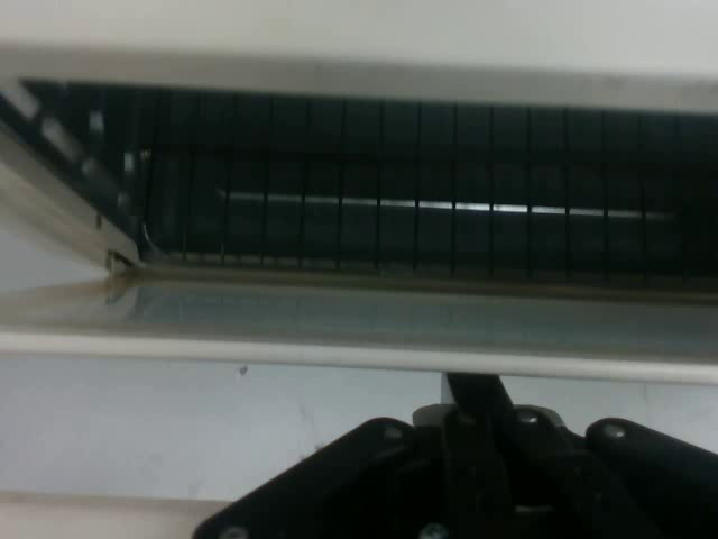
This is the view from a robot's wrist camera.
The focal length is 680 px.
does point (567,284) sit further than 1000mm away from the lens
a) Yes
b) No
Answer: b
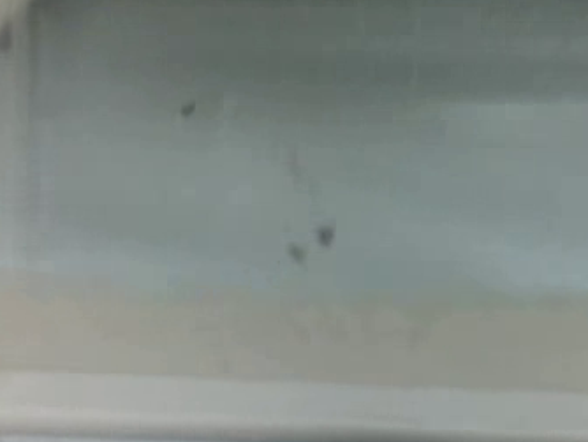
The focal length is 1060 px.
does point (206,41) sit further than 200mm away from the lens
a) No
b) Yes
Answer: b
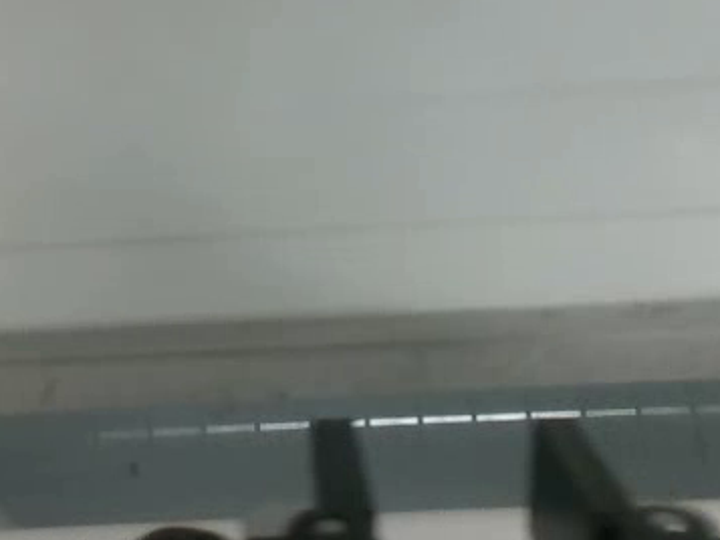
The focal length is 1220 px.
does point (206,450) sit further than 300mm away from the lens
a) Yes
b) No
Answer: a
